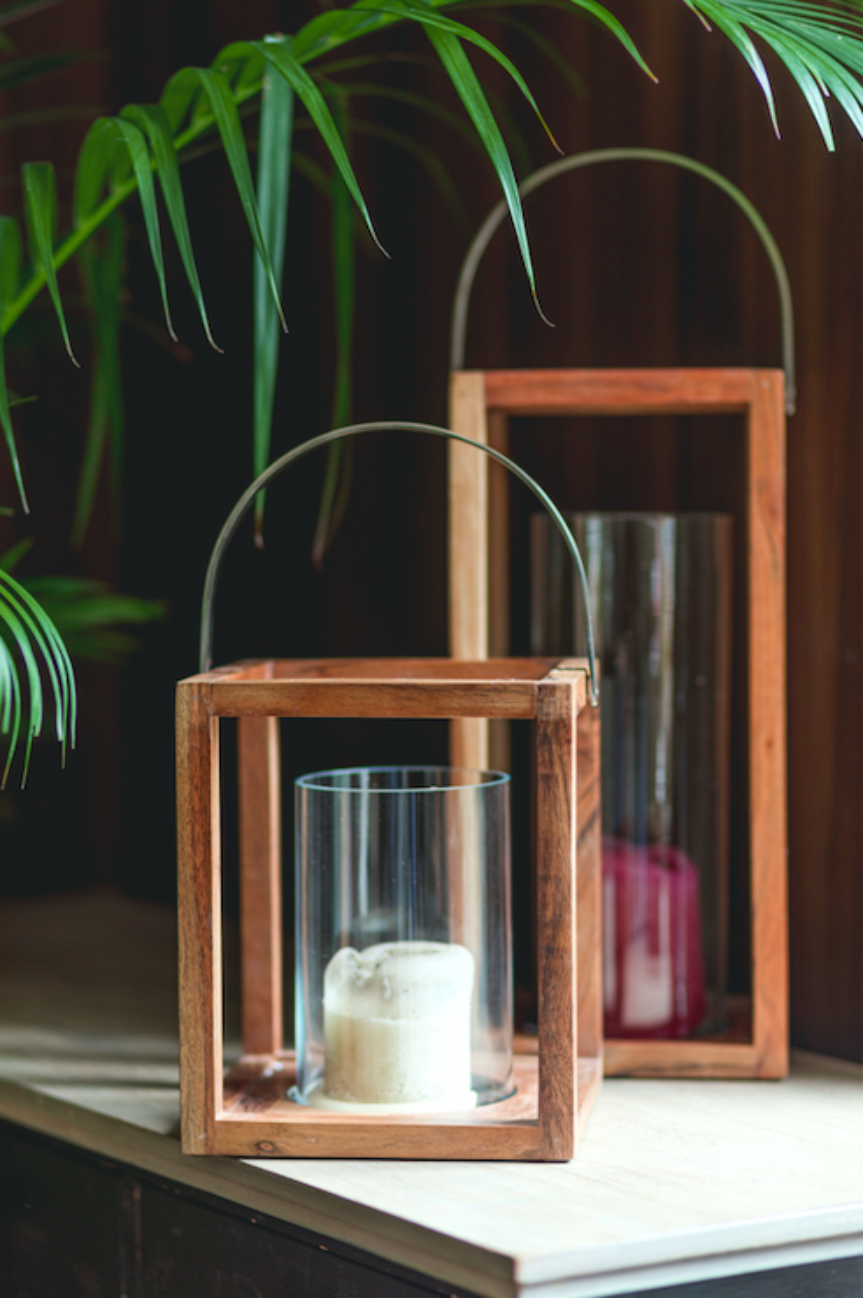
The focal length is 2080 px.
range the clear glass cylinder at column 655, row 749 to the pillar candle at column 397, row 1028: 25.5 cm
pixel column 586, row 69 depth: 127.1 cm
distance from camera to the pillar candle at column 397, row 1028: 100.5 cm
